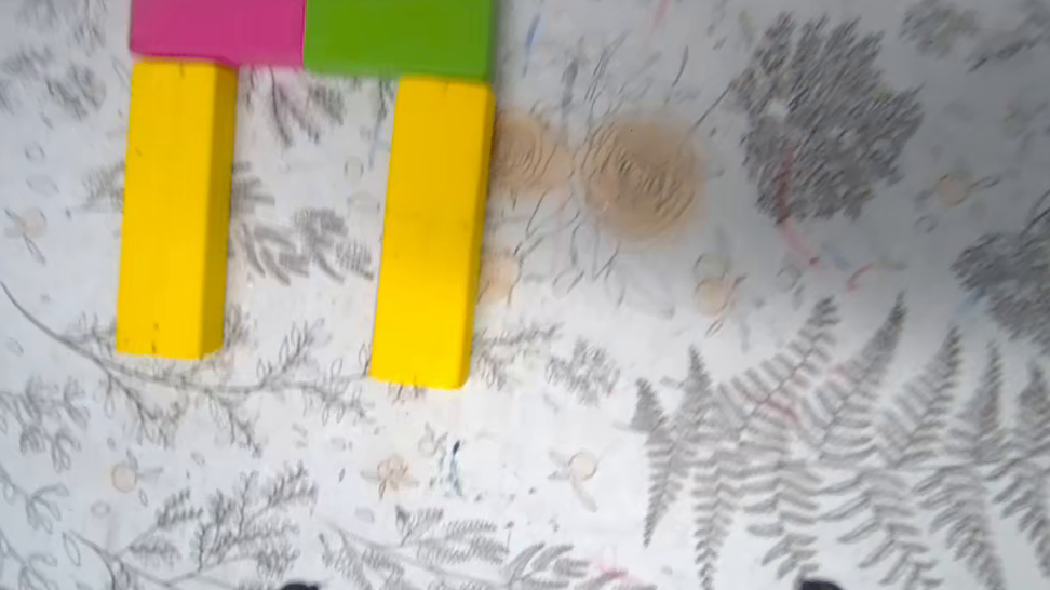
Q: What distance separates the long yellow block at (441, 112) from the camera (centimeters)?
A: Approximately 23.1 cm.
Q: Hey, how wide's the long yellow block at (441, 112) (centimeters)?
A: Just about 3.1 cm.
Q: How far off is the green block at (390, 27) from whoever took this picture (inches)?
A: Maybe 9.2 in.
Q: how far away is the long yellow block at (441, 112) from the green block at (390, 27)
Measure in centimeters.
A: Close to 3.1 cm.
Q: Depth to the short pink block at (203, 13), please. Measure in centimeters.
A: Estimated at 24.0 cm.
